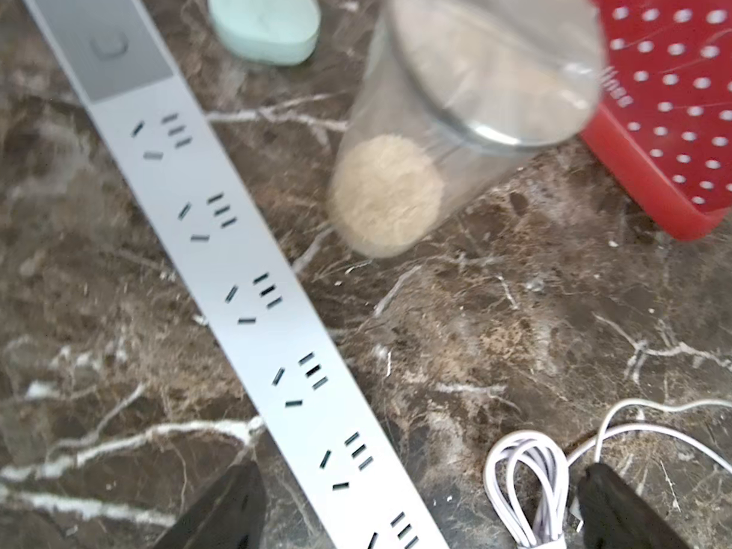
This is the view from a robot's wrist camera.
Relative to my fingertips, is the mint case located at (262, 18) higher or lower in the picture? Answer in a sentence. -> The mint case located at (262, 18) is higher in the picture.
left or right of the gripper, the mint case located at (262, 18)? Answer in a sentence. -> Relative to the end effector, the mint case located at (262, 18) falls on the left.
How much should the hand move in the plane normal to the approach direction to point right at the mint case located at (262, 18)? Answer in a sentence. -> Aligning the claw with the mint case located at (262, 18) in the tool frame takes 87 mm left and 98 mm up.
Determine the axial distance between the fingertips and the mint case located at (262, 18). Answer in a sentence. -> In the pointing direction, the distance still to close between the jaws and the mint case located at (262, 18) is 196 mm.
